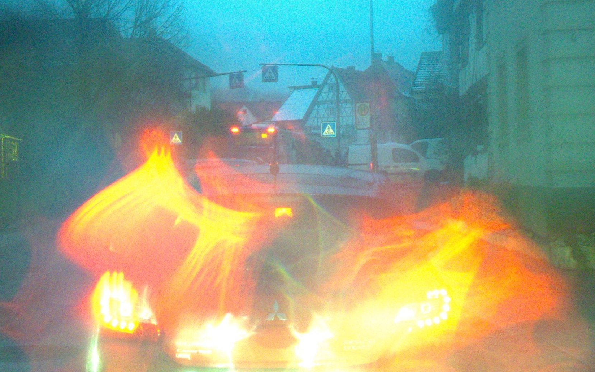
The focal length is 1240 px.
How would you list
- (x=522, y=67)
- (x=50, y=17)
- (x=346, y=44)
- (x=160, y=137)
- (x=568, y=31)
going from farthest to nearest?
1. (x=160, y=137)
2. (x=346, y=44)
3. (x=50, y=17)
4. (x=522, y=67)
5. (x=568, y=31)

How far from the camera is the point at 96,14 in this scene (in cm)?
4794

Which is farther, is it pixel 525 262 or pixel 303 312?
pixel 525 262

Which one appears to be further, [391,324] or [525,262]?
[525,262]

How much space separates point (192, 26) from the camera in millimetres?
48125

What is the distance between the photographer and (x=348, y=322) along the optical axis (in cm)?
491

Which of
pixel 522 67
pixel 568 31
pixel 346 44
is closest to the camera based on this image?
pixel 568 31

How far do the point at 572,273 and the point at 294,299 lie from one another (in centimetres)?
1035

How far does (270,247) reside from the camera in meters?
4.99

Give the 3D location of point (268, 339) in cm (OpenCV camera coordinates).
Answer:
(-12, 60, 488)

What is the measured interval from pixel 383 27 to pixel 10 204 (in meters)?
12.3

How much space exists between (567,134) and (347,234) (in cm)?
1207

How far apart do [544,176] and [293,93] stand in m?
45.2

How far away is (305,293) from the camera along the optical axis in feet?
16.1

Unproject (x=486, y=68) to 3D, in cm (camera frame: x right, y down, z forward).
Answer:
(429, -265, 2805)

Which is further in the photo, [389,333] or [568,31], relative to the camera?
[568,31]

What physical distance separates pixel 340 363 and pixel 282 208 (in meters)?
0.69

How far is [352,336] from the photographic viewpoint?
16.1 feet

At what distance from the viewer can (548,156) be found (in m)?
18.0

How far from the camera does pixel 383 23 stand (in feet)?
111

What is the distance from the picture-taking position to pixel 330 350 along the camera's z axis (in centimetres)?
489

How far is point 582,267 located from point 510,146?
7651mm

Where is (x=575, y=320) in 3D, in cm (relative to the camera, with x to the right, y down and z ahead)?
(248, 119, 1104)
